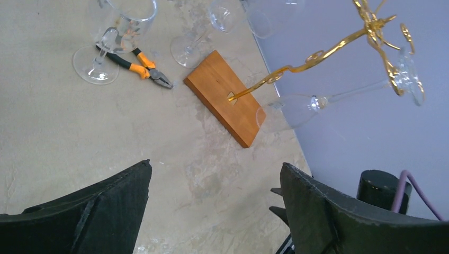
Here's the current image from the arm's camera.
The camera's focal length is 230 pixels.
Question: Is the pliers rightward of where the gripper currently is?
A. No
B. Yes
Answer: A

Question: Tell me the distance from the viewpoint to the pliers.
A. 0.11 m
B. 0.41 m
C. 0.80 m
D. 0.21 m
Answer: B

